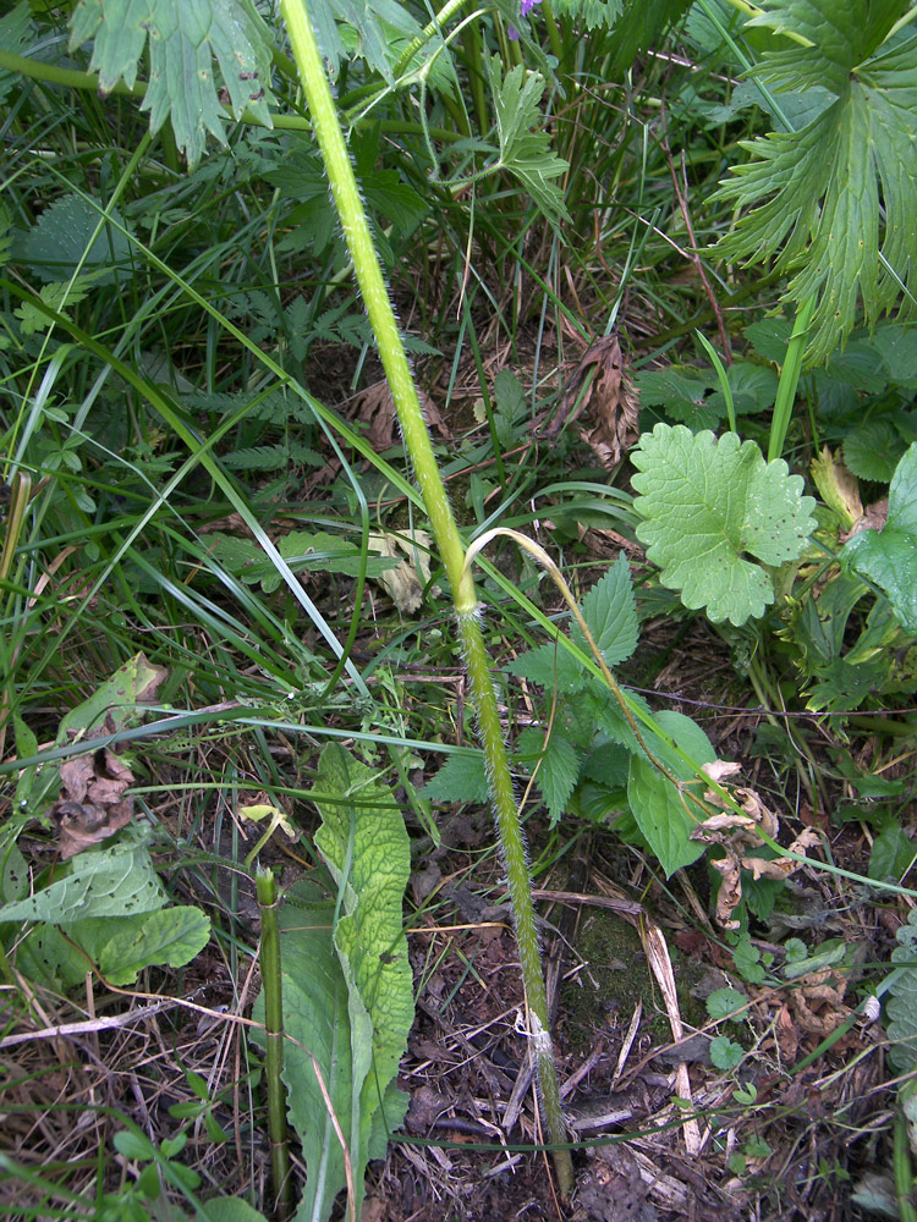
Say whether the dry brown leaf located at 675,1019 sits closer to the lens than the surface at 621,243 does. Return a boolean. true
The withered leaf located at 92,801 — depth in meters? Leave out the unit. 0.338
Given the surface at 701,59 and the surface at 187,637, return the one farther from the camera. surface at 701,59
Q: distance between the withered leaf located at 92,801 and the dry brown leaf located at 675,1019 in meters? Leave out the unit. 0.216
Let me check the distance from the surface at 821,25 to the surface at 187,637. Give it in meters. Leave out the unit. 0.313
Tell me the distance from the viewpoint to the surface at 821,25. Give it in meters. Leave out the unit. 0.337
